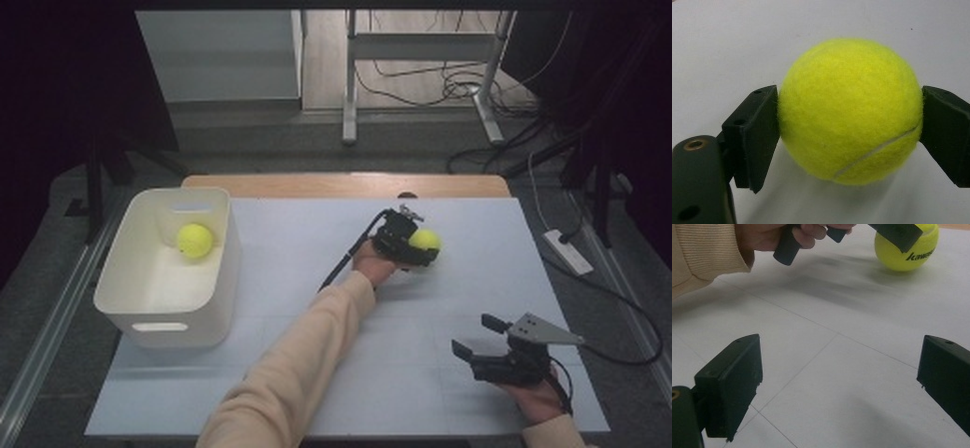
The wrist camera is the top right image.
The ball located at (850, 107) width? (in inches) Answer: Around 2.5 inches, I'd say.
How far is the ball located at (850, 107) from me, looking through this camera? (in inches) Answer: Estimated at 3.1 inches.
